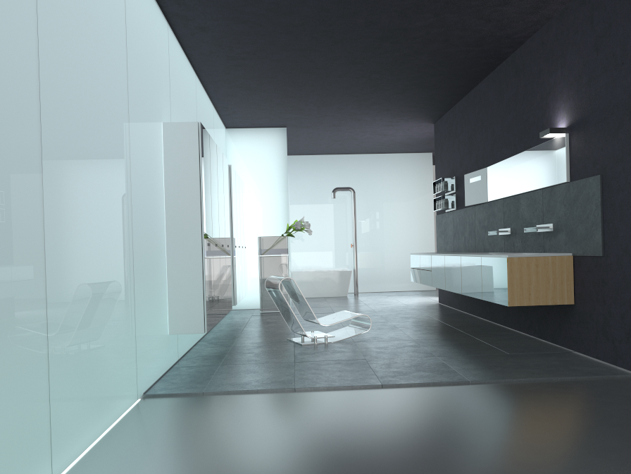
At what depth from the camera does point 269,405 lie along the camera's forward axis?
4895mm

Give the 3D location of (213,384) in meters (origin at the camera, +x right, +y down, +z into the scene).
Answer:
(-0.93, 1.34, 5.66)

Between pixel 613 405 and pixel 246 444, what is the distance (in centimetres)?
272

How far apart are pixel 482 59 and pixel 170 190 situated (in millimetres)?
4854

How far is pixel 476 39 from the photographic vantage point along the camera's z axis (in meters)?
7.88

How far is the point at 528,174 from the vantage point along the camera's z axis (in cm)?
791

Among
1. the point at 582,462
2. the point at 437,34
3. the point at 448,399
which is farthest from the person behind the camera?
the point at 437,34

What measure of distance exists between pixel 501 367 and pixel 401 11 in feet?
13.0

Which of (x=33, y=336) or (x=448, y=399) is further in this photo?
(x=448, y=399)

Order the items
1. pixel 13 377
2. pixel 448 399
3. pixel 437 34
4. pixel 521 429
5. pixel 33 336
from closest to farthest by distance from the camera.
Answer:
pixel 13 377, pixel 33 336, pixel 521 429, pixel 448 399, pixel 437 34

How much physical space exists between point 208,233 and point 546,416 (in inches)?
158

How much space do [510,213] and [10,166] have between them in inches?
276

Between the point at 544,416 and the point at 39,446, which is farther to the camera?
the point at 544,416

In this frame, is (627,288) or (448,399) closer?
(448,399)

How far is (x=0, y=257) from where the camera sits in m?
2.86

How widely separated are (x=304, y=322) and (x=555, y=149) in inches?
197

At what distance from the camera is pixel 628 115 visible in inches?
221

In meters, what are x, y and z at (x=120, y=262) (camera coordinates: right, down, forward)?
(-1.50, 0.19, 4.81)

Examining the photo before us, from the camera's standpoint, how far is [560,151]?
22.8ft

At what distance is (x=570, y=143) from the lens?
6.78m

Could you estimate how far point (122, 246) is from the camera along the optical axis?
192 inches

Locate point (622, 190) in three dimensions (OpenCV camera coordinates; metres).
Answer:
(2.84, -0.43, 5.74)

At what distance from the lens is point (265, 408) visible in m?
4.81
